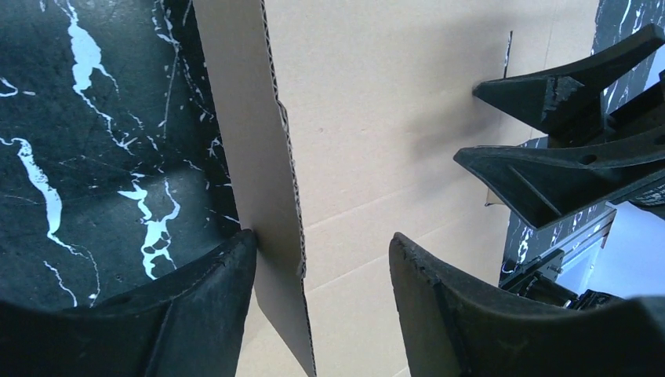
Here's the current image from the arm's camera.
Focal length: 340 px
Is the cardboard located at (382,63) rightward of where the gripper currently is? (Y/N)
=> Y
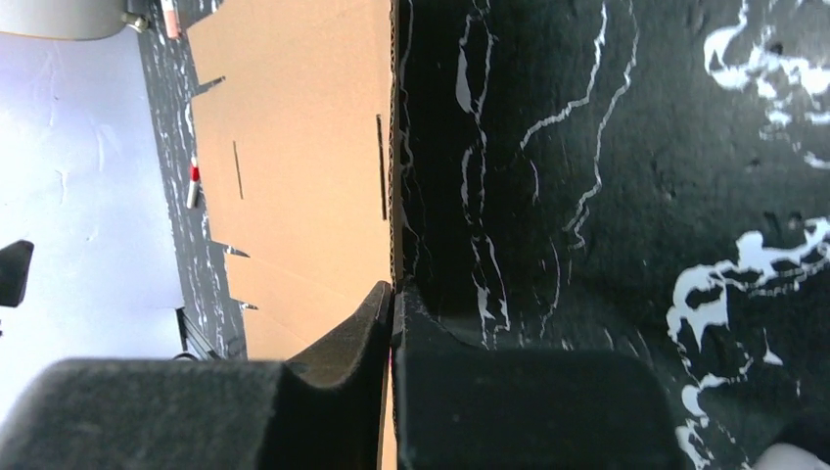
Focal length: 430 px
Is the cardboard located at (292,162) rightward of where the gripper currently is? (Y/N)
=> N
